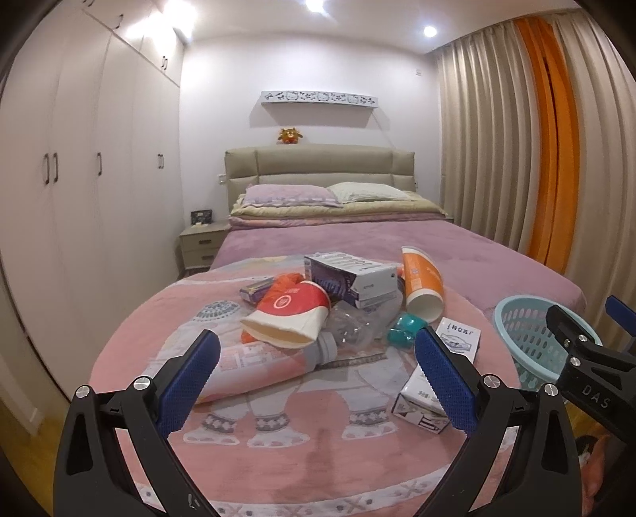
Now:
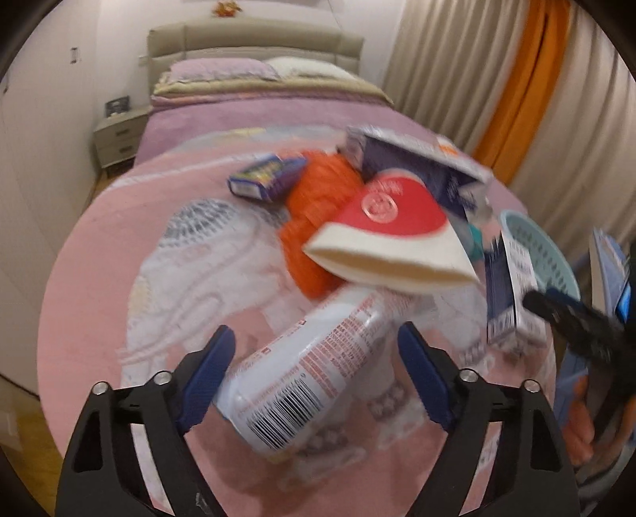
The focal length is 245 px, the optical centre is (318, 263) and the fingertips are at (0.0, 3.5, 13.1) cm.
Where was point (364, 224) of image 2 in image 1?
[270, 309]
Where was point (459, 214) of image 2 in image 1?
[355, 305]
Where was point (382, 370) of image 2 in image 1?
[276, 402]
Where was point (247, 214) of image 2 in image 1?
[245, 311]
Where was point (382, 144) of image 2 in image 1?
[317, 264]
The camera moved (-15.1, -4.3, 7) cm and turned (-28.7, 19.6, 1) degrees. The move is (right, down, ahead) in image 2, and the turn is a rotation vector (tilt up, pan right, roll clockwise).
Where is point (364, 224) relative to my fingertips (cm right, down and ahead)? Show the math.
In image 1: (270, 309)
Lens distortion: small
Without the rotation = (270, 309) rotated by (28.7, -19.6, -1) degrees = (167, 181)
Shift in x = 167 − 364 = -197 px
Pixels from centre = 167 − 318 = -151 px
Depth = (focal length × move right − pixels from centre × move ahead) ÷ shift = (245 × (-15.1) − (-151) × 7) ÷ (-197) = (-3699.5 − (-1057)) ÷ (-197) = -2642.5 ÷ (-197) = 13.4 cm
Right of the camera = (x − centre x) × depth ÷ focal length = (364 − 318) × 13.4 ÷ 245 = 2.5 cm
Down from the camera = (y − centre y) × depth ÷ focal length = (224 − 263) × 13.4 ÷ 245 = -2.1 cm
From the fingertips = (right, down, depth) − fingertips = (2.5, -2.1, 13.4) − (0.0, 3.5, 13.1) = (2.5, -5.6, 0.3) cm
Between the fingers? no
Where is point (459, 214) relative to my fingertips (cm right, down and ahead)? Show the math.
In image 1: (355, 305)
Lens distortion: too large to triangulate
Depth ≈ 15.9 cm
Right of the camera ≈ 10.6 cm
Down from the camera ≈ -3.7 cm
From the fingertips = (right, down, depth) − fingertips = (10.6, -3.7, 15.9) − (0.0, 3.5, 13.1) = (10.6, -7.2, 2.8) cm
Between the fingers? no
